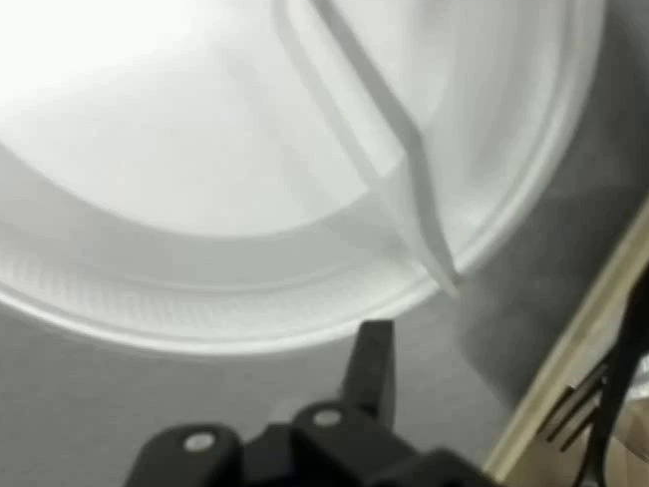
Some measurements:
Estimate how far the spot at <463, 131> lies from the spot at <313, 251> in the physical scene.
6.4 centimeters
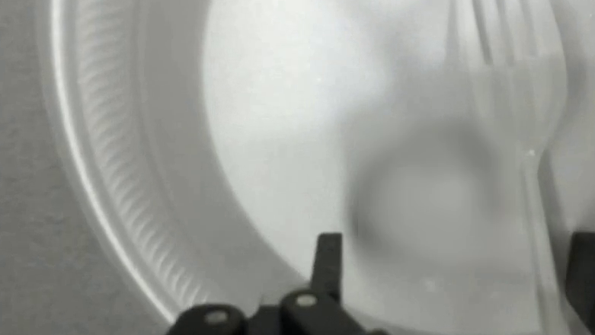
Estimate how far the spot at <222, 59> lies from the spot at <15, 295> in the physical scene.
13.7 centimeters
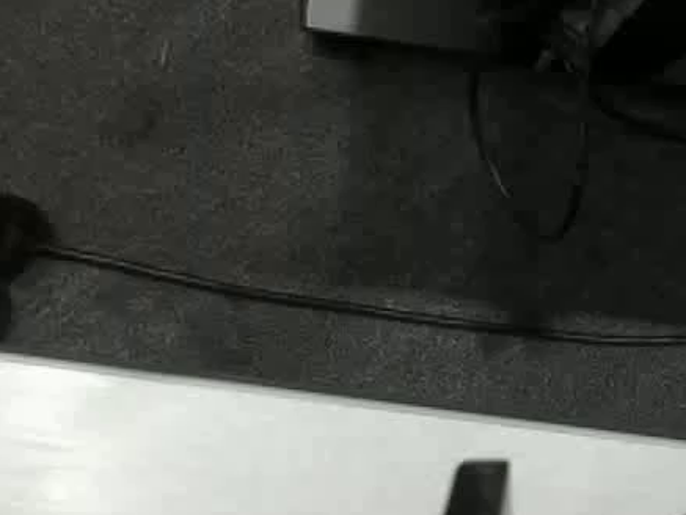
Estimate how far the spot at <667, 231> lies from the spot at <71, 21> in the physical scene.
64.4 centimeters
